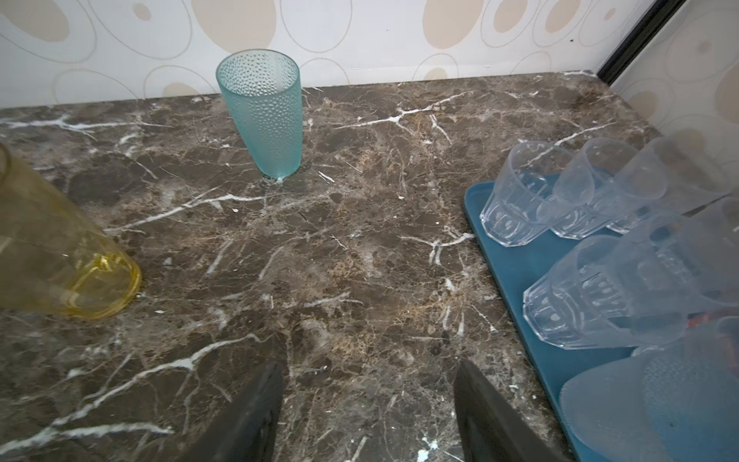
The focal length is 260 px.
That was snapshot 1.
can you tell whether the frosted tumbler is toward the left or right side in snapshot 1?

Left.

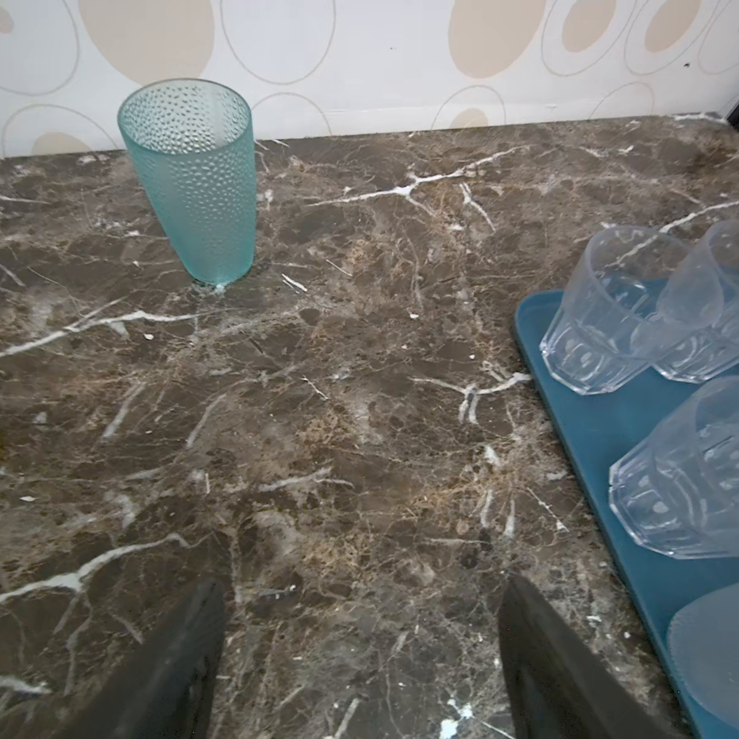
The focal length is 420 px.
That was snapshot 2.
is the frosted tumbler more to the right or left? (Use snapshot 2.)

Left.

